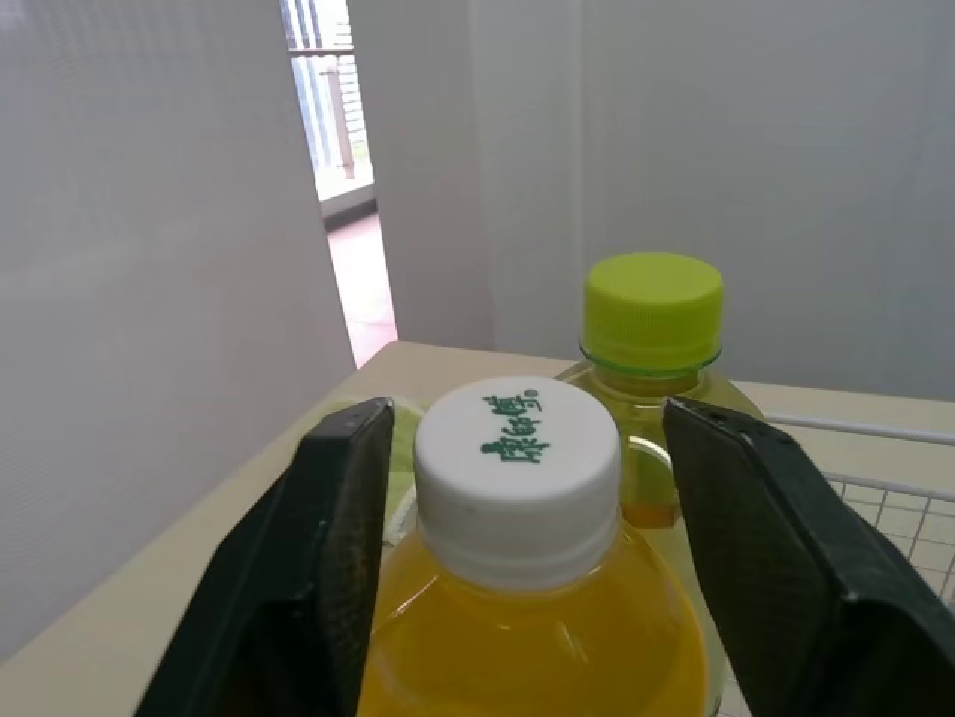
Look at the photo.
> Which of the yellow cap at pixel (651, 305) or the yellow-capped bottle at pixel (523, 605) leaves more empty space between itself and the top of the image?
The yellow-capped bottle
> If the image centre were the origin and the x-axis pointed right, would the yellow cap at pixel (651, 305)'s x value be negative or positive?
Positive
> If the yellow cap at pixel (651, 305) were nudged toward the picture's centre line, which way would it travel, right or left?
Left
